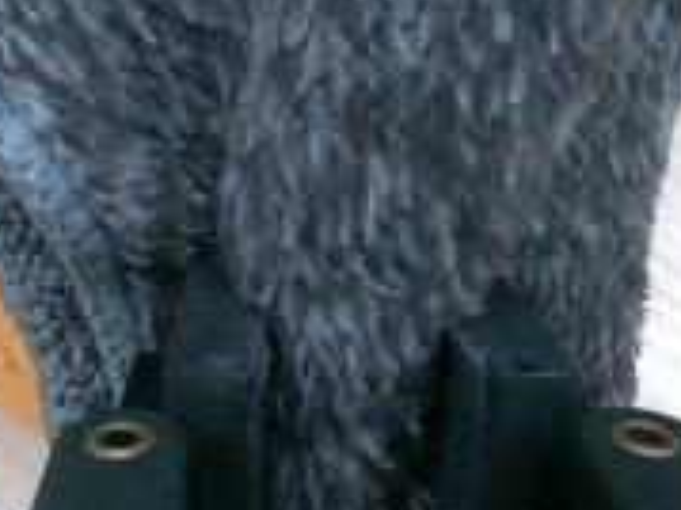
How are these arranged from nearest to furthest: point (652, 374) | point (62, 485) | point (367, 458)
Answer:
point (62, 485)
point (367, 458)
point (652, 374)

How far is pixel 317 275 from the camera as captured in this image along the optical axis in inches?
3.15

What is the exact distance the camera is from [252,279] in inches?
3.26

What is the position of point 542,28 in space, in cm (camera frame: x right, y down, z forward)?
(1.8, -2.0, 7.6)

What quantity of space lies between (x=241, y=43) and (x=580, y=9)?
3.4 centimetres

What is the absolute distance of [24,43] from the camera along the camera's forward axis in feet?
0.276

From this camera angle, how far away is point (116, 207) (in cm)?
8.8

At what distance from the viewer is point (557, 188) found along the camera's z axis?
0.093m

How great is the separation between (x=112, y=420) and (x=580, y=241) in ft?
0.181

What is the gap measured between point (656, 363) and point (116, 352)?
0.475 ft

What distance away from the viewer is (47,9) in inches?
3.33

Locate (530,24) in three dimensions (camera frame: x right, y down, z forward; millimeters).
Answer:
(17, -21, 76)

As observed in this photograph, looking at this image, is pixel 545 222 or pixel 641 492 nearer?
pixel 641 492

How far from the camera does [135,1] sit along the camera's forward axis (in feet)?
0.284

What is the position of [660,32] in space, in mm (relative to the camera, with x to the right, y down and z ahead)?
(34, -24, 92)

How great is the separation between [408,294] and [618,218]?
0.103 ft

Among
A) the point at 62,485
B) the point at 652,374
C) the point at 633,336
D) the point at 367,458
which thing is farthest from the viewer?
the point at 652,374

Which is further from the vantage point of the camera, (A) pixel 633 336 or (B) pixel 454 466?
(A) pixel 633 336

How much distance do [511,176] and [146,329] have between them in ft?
0.142

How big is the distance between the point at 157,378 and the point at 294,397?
1.5 centimetres

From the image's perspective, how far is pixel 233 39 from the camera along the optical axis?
0.289ft

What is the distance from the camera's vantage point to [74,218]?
87mm
